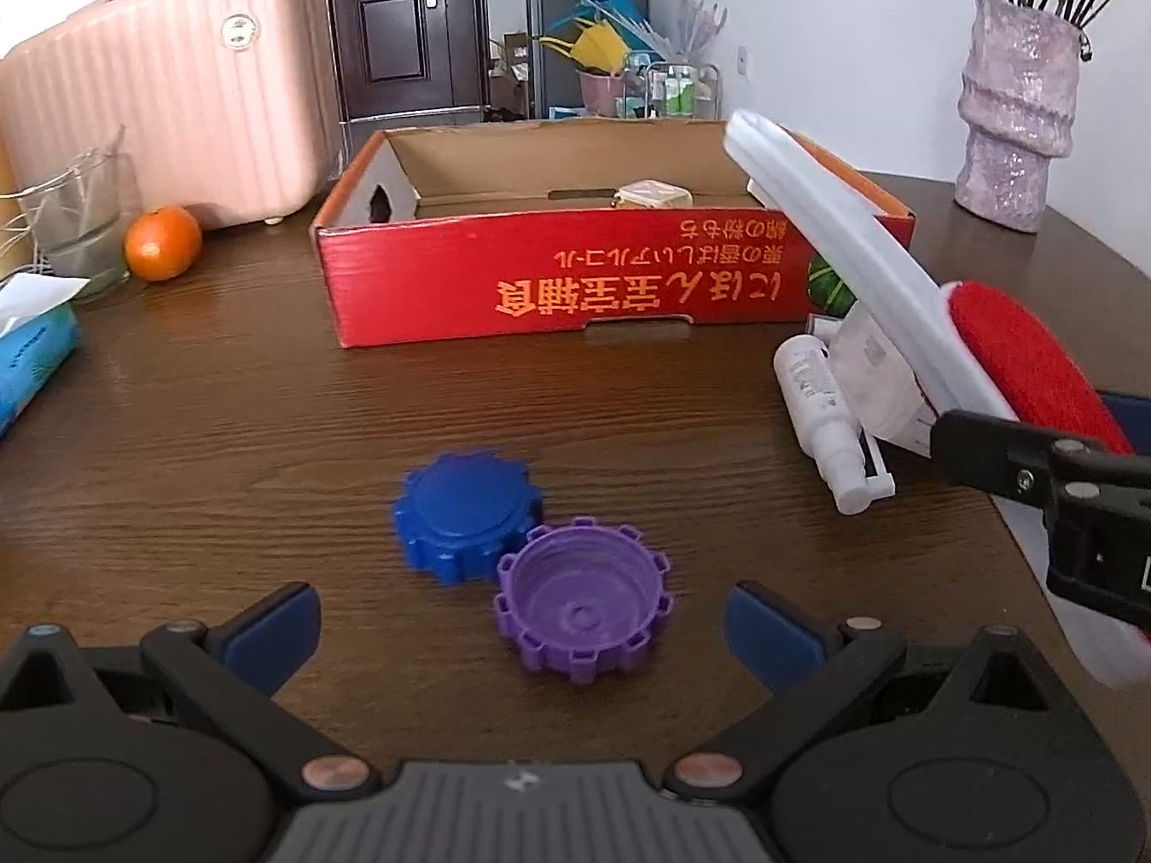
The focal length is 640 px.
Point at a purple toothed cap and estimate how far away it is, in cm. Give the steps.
Pixel: (582, 602)
Endpoints: (497, 621), (664, 580)
Span in the image = sqrt((664 - 497)^2 + (621 - 580)^2) = 172 px
Actual span: about 5.3 cm
Depth = focal length * actual span / span in the image = 640 * 5.3 / 172 = 19.7 cm
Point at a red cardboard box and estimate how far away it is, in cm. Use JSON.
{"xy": [487, 229], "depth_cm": 29.5}
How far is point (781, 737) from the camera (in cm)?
6.4
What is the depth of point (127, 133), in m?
0.41
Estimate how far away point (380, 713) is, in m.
0.18
